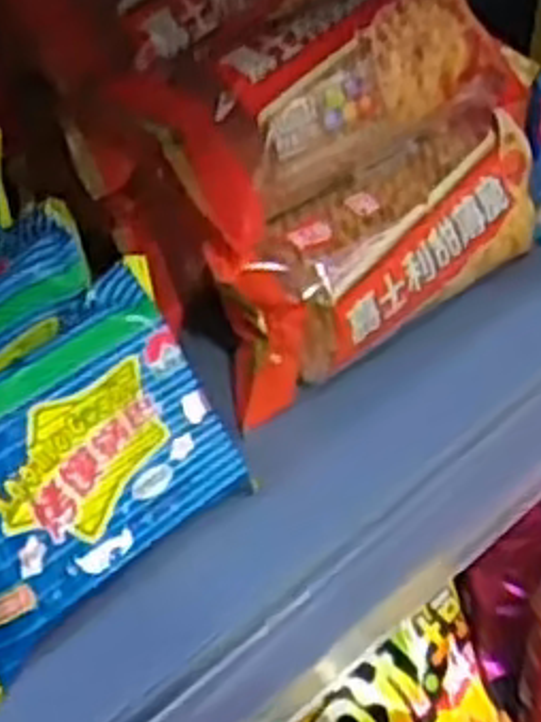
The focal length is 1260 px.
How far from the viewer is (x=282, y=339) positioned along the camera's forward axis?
543mm

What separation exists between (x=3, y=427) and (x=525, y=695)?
0.48 metres

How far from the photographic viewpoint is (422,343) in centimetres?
60.5

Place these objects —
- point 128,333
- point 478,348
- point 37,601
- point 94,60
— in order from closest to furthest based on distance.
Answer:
point 37,601
point 128,333
point 94,60
point 478,348

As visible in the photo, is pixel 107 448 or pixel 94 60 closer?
pixel 107 448

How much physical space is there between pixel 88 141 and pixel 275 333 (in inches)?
4.56

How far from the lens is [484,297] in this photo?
0.64 m

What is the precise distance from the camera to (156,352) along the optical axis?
1.606 feet

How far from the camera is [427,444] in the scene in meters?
0.56

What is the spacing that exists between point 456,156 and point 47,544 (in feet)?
0.87

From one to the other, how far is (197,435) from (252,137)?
12.1 centimetres

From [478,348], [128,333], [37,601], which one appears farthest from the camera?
[478,348]

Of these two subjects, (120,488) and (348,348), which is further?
(348,348)

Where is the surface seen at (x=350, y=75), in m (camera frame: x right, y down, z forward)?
(0.034, -0.119, 0.533)

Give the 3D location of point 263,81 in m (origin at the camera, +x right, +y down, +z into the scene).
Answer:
(-0.002, -0.111, 0.511)

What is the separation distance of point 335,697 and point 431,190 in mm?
304

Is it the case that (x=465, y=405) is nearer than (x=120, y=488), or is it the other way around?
(x=120, y=488)

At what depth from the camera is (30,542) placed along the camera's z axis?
0.45 m

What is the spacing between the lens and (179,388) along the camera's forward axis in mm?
490

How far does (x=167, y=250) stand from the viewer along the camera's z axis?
583 millimetres

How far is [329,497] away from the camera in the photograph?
1.762 feet

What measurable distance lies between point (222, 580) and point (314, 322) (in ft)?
0.39

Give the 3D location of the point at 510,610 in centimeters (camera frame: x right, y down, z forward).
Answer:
(16.1, 16.8, 83.1)
